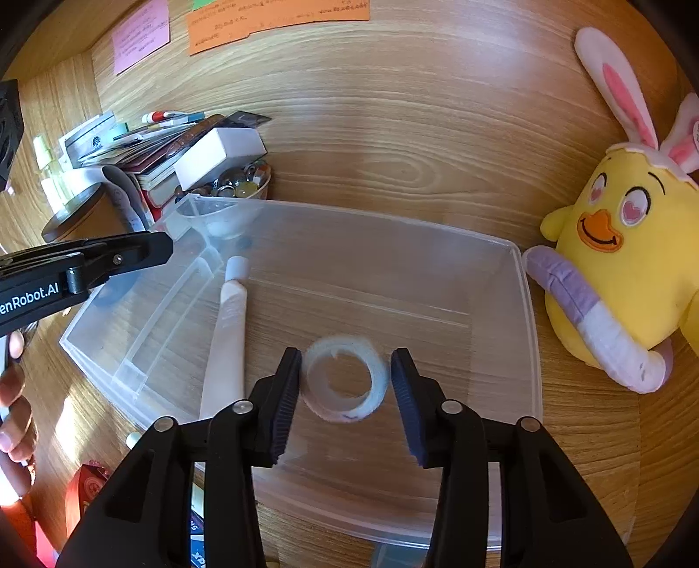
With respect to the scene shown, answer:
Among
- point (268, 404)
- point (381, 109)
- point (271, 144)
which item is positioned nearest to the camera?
point (268, 404)

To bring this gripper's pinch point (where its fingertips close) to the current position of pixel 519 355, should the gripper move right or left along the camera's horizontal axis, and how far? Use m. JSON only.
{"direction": "right", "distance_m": 0.081}

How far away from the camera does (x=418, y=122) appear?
20.0cm

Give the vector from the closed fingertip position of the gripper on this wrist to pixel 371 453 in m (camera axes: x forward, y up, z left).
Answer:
(0.006, -0.058, -0.015)

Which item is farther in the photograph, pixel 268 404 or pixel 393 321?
pixel 393 321

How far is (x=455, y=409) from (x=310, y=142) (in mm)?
264

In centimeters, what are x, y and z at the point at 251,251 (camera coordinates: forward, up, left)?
(22.3, 3.4, 8.0)

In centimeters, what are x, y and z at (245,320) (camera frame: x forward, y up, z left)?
(18.2, -2.1, 7.1)

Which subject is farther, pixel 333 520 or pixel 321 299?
pixel 321 299

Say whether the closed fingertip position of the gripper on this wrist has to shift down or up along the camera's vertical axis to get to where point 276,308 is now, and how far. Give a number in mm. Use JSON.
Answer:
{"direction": "up", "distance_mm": 22}

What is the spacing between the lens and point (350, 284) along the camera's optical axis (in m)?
0.21

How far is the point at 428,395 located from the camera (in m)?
0.08

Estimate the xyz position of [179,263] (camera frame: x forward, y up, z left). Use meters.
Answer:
(0.207, 0.024, 0.147)

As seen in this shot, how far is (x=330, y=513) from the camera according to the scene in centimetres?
11.2

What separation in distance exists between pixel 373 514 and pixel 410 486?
27mm

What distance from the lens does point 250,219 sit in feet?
0.63

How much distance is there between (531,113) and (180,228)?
12.47 inches

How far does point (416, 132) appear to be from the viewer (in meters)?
0.21

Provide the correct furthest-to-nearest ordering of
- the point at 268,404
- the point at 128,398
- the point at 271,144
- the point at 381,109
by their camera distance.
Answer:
the point at 271,144 > the point at 381,109 > the point at 128,398 > the point at 268,404

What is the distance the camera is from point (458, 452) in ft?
0.17

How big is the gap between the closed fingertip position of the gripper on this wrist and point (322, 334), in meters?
0.06

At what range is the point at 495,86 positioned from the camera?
0.487 feet

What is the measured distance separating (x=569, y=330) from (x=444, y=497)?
0.16 metres

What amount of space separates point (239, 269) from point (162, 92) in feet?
0.95

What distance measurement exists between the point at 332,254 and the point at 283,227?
41 millimetres

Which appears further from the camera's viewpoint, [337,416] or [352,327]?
[352,327]

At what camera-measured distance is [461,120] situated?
0.18 meters
